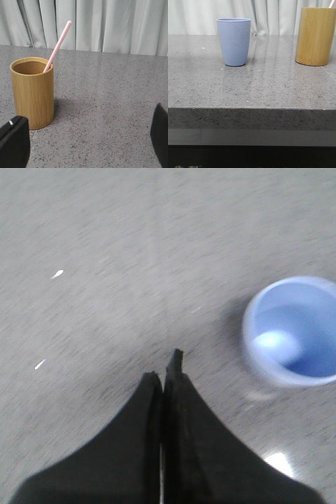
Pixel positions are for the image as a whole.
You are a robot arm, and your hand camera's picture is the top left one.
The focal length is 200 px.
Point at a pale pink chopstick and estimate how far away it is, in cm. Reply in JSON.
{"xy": [58, 45], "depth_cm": 38.2}
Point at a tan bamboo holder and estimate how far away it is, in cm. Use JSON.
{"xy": [32, 92], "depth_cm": 37.6}
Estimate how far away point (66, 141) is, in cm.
39.6
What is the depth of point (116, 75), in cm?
64.8
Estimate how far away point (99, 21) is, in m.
0.769
